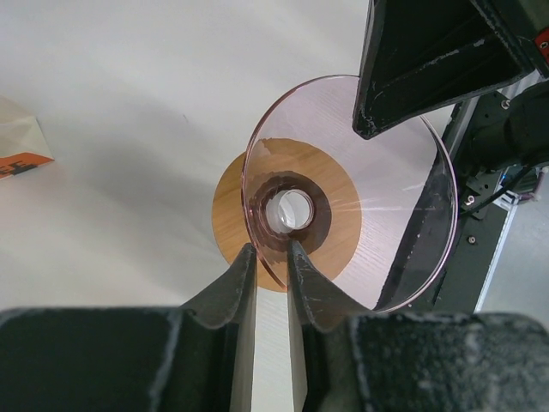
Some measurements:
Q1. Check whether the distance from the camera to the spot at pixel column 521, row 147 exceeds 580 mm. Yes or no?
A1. no

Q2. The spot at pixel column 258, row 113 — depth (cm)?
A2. roughly 43 cm

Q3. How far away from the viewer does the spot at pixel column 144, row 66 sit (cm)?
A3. roughly 40 cm

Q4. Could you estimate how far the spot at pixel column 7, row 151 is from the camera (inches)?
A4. roughly 12 in

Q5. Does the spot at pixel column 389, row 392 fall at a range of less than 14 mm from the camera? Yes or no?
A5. no

